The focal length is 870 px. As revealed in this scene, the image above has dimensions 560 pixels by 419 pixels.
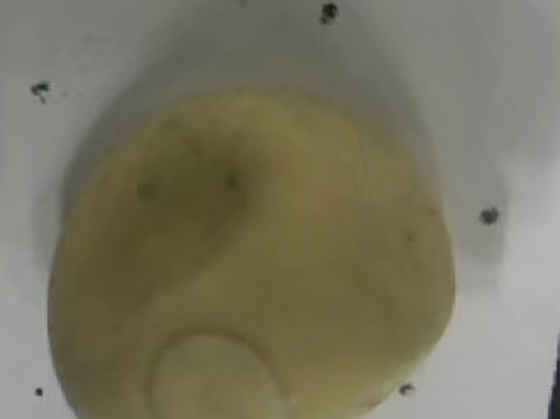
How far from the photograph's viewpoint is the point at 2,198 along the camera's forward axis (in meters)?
0.15

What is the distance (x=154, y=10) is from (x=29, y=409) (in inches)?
3.12

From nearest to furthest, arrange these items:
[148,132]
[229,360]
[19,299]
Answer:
1. [229,360]
2. [148,132]
3. [19,299]

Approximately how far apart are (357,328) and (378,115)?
40 millimetres

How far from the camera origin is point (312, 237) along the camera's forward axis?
4.41 inches

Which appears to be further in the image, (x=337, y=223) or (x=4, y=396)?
(x=4, y=396)

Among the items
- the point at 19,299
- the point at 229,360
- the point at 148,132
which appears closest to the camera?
the point at 229,360

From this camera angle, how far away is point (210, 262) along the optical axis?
11.0 cm

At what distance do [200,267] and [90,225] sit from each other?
2.3 centimetres

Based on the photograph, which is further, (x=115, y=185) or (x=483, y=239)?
(x=483, y=239)

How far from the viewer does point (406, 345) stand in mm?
118

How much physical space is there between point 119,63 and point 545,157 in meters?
0.07

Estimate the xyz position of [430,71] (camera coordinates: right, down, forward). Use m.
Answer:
(0.024, -0.022, 0.140)

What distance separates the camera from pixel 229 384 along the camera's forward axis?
106 millimetres

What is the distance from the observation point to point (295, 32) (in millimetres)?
136

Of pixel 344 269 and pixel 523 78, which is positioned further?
pixel 523 78

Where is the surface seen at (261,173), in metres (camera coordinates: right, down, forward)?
(-0.002, -0.005, 0.115)

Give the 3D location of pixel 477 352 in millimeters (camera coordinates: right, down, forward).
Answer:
(36, 26, 161)

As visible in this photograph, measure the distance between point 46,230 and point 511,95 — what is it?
0.08 m

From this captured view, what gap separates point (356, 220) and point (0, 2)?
68 millimetres

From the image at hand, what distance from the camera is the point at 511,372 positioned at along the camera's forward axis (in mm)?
162

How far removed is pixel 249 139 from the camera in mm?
119

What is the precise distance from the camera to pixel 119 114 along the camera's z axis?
14.2 centimetres
